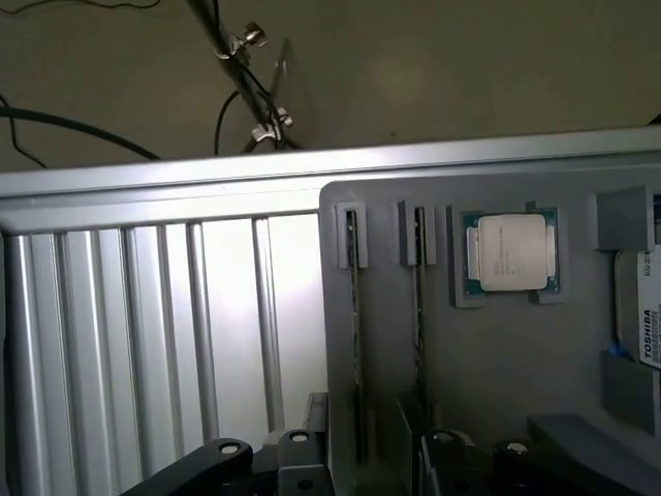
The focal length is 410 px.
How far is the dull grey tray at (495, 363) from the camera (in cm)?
24.1
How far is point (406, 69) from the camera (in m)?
1.103
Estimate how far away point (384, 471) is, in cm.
23.5
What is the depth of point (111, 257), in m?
0.243
